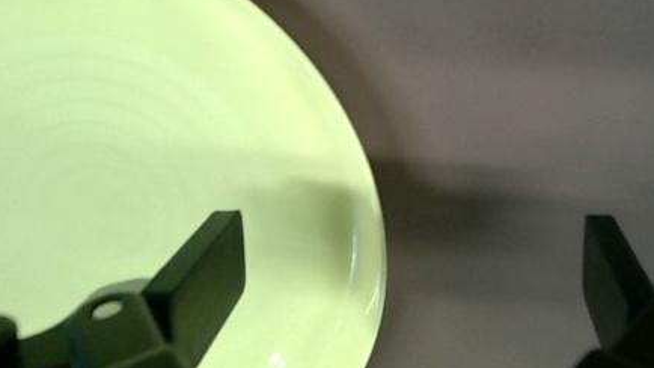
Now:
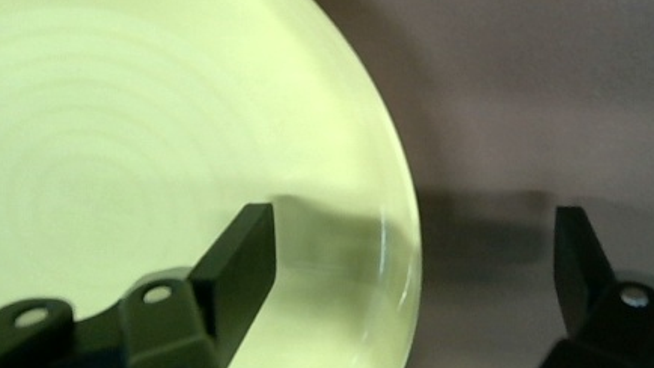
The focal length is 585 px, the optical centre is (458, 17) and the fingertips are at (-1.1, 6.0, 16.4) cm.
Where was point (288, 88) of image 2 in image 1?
[262, 94]
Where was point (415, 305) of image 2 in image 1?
[382, 262]
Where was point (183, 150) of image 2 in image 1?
[173, 150]
